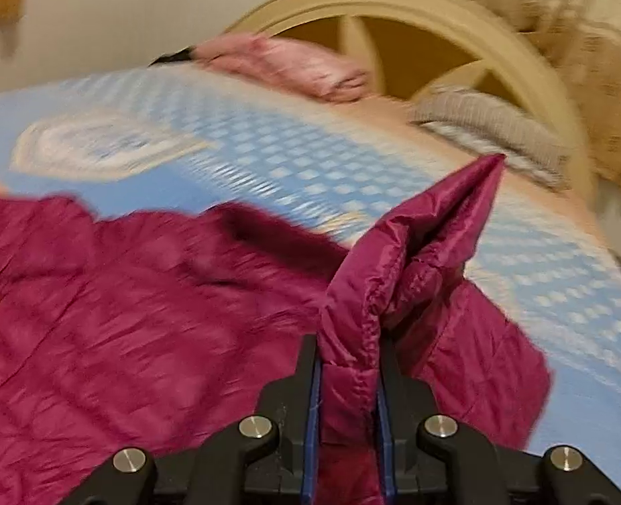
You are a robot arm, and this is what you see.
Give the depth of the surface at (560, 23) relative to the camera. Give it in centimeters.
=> Depth: 115.2 cm.
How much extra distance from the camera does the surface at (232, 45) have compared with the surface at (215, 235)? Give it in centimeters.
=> Around 79.8 cm deeper.
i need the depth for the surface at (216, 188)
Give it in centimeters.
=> About 61.0 cm.
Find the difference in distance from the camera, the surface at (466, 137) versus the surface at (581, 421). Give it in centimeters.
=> 85.1 cm behind.
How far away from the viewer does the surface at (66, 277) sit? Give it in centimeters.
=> Maybe 33.8 cm.
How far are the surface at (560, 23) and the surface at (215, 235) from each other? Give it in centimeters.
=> Roughly 149.0 cm.
